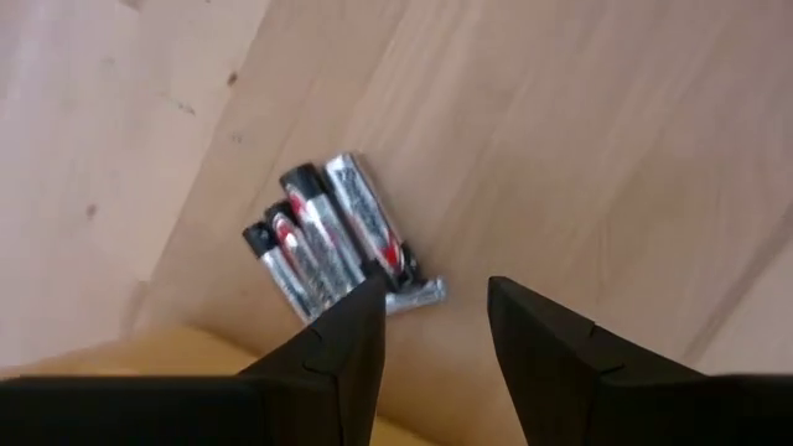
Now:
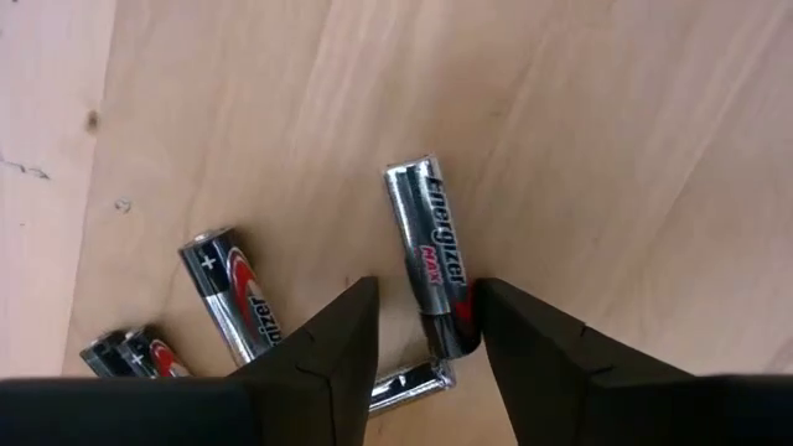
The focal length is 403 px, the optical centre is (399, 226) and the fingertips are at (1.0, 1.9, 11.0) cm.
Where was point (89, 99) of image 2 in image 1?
[233, 65]
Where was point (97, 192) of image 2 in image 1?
[223, 126]
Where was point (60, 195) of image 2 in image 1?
[197, 126]
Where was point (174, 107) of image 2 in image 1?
[285, 76]
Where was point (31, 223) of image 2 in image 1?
[172, 142]
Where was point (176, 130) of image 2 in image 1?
[284, 91]
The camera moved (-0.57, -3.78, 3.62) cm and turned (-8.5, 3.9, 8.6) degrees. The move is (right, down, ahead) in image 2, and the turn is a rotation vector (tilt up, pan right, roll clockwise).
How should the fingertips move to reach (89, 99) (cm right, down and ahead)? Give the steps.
Match in image 1: (233, 65)
Lens distortion: small
With the camera's turn undone = (233, 65) rotated by (8.5, -3.9, -8.6) degrees = (157, 16)
Shift in y = 16 - 99 = -83 px
Pixels from centre = 16 - 226 = -210 px
Depth = (focal length · move down - pixels from centre · move ahead) / shift = (403 · (-3.78) - (-210) · 3.62) / (-83) = (-1523.34 - (-760.2)) / (-83) = -763.14 / (-83) = 9.2 cm
Right of the camera ≈ -7.2 cm
Down from the camera ≈ -2.9 cm
From the fingertips = (right, down, depth) - fingertips = (-7.2, -2.9, 9.2) - (1.0, 1.9, 11.0) = (-8.2, -4.8, -1.8) cm
Between the fingers? no
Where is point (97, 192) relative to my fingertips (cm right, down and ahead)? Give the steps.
Match in image 1: (223, 126)
Lens distortion: small
With the camera's turn undone = (223, 126) rotated by (8.5, -3.9, -8.6) degrees = (161, 88)
Shift in y = 88 - 192 = -104 px
Pixels from centre = 88 - 226 = -138 px
Depth = (focal length · move down - pixels from centre · move ahead) / shift = (403 · (-3.78) - (-138) · 3.62) / (-104) = (-1523.34 - (-499.56)) / (-104) = -1023.78 / (-104) = 9.8 cm
Right of the camera ≈ -7.5 cm
Down from the camera ≈ -0.8 cm
From the fingertips = (right, down, depth) - fingertips = (-7.5, -0.8, 9.8) - (1.0, 1.9, 11.0) = (-8.5, -2.7, -1.2) cm
Between the fingers? no
